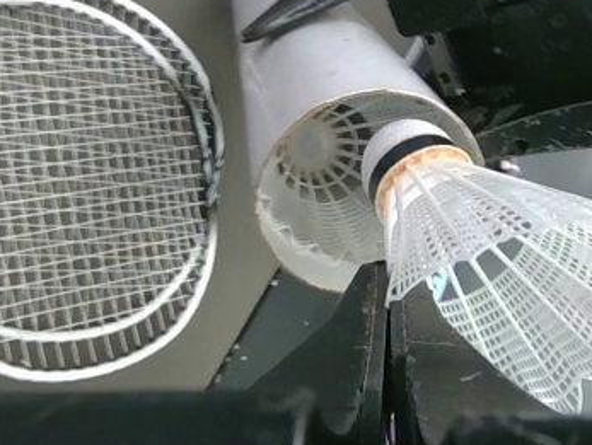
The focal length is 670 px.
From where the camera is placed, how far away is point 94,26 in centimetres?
46.2

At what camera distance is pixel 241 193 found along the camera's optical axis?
0.49 m

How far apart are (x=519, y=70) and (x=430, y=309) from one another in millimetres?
186

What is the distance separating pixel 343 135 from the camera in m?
0.20

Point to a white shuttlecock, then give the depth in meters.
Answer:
(514, 261), 0.145 meters

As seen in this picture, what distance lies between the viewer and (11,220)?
0.41 meters

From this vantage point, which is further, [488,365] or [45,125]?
[45,125]

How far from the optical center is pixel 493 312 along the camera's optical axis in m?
0.15

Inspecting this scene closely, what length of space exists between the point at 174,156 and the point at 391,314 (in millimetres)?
372

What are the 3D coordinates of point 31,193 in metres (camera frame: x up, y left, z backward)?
(0.018, 0.155, -0.417)

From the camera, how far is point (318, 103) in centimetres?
17.6

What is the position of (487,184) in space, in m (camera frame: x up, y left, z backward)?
(0.008, -0.040, -0.135)

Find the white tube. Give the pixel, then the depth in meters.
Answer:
[323,103], 0.175 meters

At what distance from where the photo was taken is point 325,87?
0.18 meters

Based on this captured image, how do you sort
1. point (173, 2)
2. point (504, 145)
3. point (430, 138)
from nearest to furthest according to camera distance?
point (430, 138)
point (504, 145)
point (173, 2)

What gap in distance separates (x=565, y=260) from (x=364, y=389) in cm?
7.4

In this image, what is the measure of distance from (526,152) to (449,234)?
0.489 feet

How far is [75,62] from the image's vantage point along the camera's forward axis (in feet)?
1.48

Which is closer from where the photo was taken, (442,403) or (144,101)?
(442,403)
